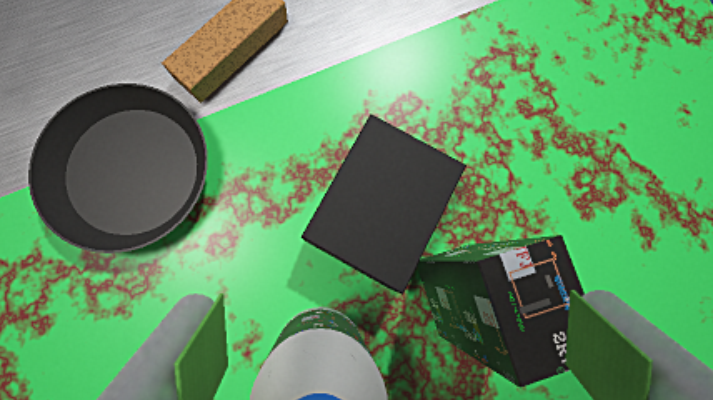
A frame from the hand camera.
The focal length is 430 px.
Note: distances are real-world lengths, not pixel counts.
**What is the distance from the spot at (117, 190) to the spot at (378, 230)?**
7.1 in

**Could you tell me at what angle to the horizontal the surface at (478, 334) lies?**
90°

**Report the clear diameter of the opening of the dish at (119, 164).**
4.3 in

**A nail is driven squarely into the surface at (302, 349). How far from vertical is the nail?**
64°

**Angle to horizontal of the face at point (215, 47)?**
0°

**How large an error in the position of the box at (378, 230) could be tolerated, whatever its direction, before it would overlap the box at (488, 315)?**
0.3 in

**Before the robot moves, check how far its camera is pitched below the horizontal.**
81°

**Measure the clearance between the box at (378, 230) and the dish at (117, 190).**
2.8 in

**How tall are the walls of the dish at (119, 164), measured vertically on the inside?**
0.7 in

